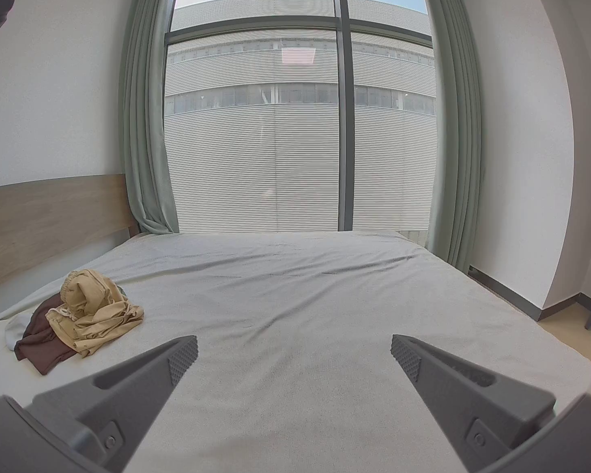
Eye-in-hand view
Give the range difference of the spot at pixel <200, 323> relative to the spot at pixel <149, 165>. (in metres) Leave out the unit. -0.73
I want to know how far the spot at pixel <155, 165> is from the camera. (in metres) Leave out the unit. 1.27
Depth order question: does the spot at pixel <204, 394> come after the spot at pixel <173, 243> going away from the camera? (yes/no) No.
